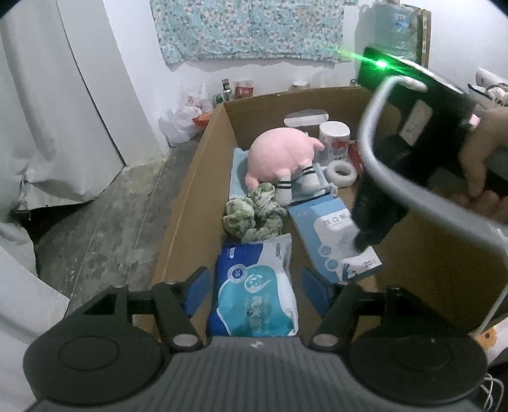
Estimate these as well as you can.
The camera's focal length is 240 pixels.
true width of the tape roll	4.6 cm
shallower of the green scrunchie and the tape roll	the green scrunchie
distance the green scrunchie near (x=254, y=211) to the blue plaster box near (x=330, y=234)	9.6 cm
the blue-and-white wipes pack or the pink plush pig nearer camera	the blue-and-white wipes pack
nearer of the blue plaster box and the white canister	the blue plaster box
